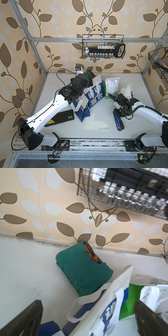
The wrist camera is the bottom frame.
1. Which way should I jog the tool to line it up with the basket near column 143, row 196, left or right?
right
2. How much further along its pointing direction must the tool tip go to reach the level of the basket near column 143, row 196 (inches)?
9.2
